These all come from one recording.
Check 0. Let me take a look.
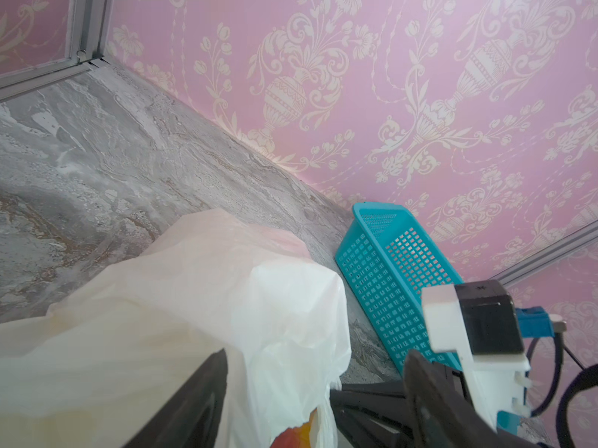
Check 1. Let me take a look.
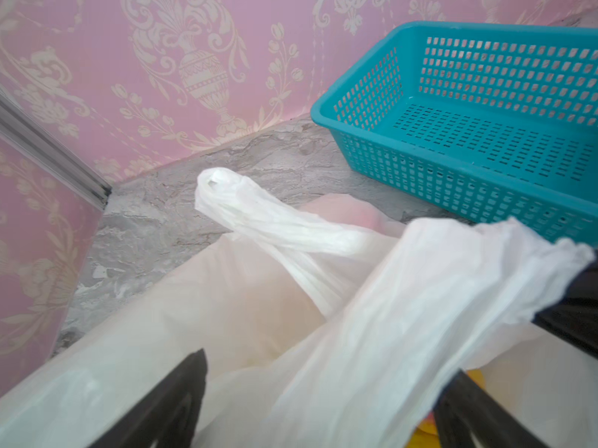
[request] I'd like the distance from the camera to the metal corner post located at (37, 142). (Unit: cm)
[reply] 48.4
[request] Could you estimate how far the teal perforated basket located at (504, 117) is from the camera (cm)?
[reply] 37.9
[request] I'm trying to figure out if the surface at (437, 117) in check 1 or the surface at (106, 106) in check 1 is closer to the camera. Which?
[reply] surface at (437, 117) in check 1
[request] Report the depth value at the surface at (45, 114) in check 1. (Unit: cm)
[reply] 47.9
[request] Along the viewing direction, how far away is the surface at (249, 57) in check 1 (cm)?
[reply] 46.1
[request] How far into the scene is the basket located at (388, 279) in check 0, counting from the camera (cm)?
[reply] 38.6
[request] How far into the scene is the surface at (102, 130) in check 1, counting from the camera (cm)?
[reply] 51.7
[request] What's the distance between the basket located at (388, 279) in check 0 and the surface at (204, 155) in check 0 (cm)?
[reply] 36.3
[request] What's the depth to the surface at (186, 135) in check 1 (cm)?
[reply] 55.0
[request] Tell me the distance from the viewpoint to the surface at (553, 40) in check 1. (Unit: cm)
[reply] 29.8
